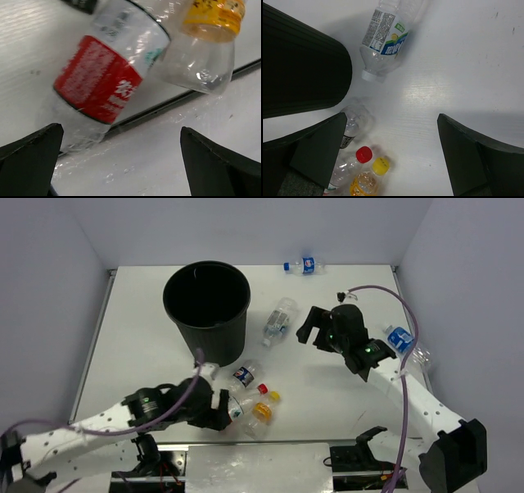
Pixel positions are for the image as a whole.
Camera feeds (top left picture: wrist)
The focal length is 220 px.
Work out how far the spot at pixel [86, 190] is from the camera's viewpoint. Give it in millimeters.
250 millimeters
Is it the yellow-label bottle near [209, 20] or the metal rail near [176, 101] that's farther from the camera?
the metal rail
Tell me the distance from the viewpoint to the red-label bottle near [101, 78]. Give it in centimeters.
16.1 centimeters
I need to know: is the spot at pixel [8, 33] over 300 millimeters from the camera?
no
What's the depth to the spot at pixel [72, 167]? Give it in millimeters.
236 millimeters
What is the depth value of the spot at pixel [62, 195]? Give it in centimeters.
24.2 centimeters
